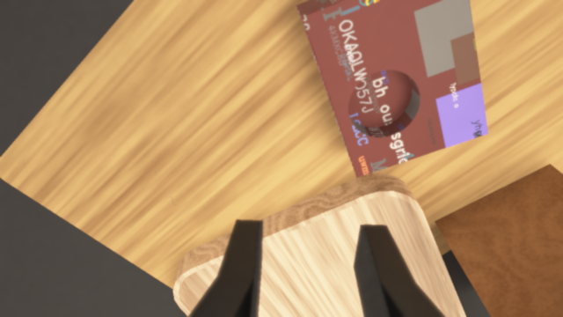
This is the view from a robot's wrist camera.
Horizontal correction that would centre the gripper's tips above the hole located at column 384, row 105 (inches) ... 1.5
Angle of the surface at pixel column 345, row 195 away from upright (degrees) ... 0
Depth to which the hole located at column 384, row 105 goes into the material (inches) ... 0.4
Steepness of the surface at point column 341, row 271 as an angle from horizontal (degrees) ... 0
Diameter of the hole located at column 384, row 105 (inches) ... 1.2
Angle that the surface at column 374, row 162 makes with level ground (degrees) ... 0
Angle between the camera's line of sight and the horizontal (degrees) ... 61
